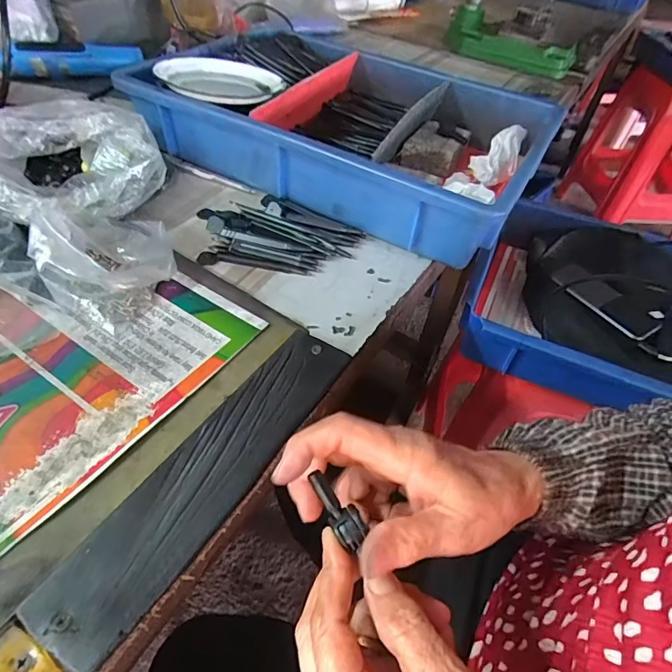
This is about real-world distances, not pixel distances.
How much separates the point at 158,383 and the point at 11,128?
0.957 feet

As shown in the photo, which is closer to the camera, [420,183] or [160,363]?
[160,363]

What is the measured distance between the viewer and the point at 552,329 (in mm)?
549

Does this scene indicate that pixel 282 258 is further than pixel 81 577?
Yes

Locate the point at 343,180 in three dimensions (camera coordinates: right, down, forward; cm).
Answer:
(0.7, -14.7, 42.5)

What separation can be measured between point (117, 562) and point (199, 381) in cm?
12.1

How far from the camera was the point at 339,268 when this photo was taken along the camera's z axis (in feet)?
1.372

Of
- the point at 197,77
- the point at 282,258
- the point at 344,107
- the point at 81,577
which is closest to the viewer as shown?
the point at 81,577

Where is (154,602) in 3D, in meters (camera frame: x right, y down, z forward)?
(-0.088, 0.130, 0.219)

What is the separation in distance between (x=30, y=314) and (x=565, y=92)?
931 mm

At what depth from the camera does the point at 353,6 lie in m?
1.134

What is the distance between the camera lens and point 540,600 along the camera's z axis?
11.93 inches

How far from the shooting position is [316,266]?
413mm

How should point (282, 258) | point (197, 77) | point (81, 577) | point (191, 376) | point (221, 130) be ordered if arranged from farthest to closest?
point (197, 77)
point (221, 130)
point (282, 258)
point (191, 376)
point (81, 577)

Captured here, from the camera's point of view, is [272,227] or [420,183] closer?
[420,183]

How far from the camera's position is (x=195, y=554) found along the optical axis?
0.233 m

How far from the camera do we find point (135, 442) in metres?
0.278

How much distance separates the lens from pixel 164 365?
322 millimetres

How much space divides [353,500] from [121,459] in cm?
14.1

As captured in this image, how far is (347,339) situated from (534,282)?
0.329 m

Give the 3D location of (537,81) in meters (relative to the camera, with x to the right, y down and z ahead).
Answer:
(0.383, -0.484, 0.860)

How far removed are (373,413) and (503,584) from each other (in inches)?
27.68

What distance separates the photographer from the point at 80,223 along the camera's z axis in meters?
0.372
